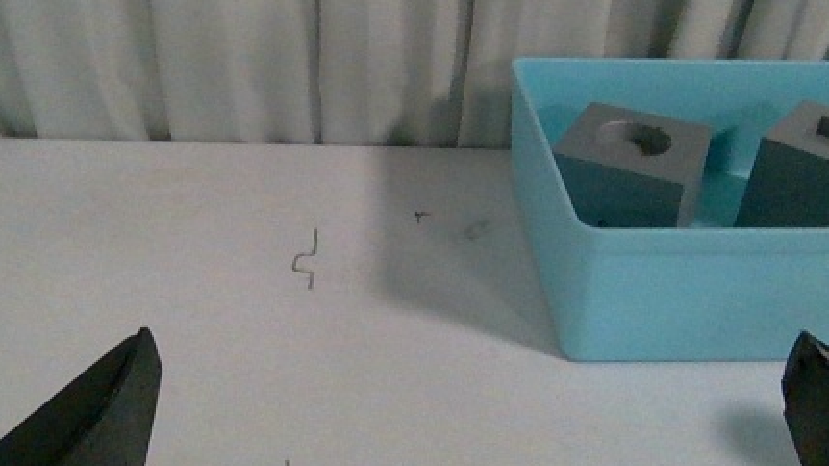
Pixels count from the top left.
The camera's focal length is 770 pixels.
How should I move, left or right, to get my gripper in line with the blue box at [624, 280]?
I'm going with right.
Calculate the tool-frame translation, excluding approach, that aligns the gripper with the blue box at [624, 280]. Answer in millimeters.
Move 120 millimeters right and 185 millimeters down.
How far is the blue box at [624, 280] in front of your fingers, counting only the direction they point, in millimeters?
Roughly 255 millimeters.
